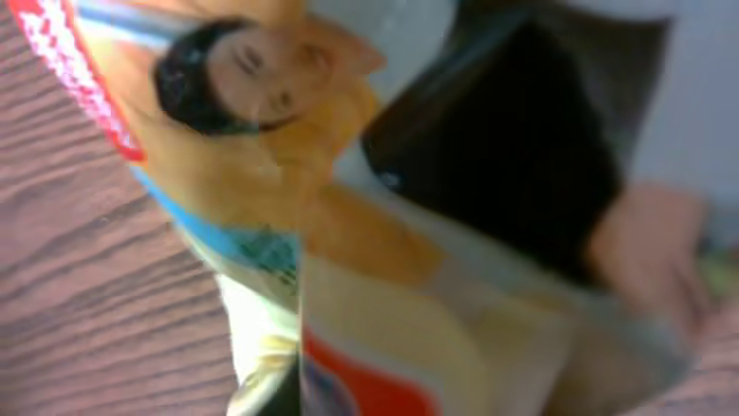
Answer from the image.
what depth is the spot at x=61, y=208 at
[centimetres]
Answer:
About 12.6cm
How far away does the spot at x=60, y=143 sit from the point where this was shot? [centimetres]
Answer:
About 12.1cm
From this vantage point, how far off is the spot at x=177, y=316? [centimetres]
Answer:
About 12.8cm
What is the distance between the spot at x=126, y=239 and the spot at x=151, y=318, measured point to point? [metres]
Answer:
About 0.029m
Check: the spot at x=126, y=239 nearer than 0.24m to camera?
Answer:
Yes
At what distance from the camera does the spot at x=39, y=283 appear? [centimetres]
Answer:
About 13.6cm
